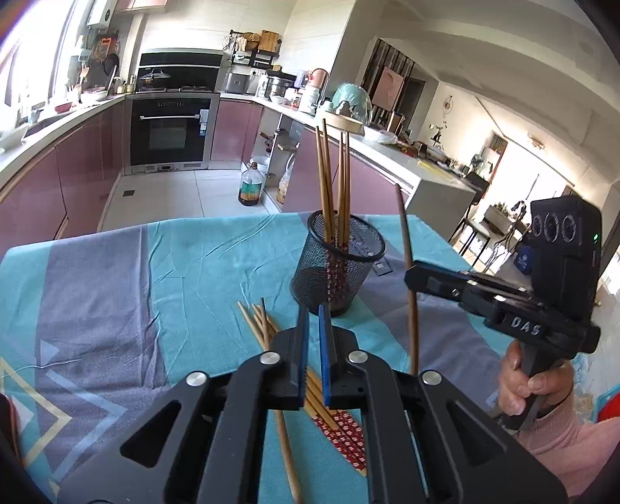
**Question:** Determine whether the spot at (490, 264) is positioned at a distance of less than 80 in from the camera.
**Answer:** no

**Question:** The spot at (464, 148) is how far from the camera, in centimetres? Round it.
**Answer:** 451 cm

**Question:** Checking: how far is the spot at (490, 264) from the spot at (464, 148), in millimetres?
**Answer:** 3431 mm

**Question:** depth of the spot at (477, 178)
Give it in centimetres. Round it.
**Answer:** 252 cm

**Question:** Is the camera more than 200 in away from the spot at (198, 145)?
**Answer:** no

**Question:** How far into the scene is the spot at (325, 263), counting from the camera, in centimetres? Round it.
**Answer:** 23 cm

